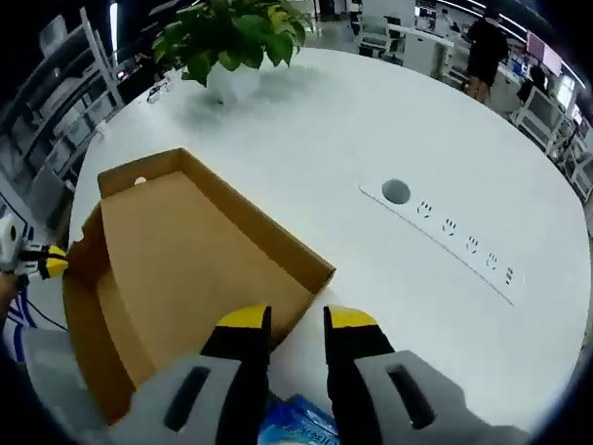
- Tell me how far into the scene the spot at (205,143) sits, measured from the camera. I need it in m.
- 0.36 m
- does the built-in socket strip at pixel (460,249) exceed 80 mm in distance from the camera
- Yes
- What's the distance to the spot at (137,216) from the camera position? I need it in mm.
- 200 mm
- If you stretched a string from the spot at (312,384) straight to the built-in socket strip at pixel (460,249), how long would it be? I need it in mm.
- 225 mm
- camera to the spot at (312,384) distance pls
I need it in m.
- 0.15 m
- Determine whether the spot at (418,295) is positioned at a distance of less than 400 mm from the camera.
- Yes
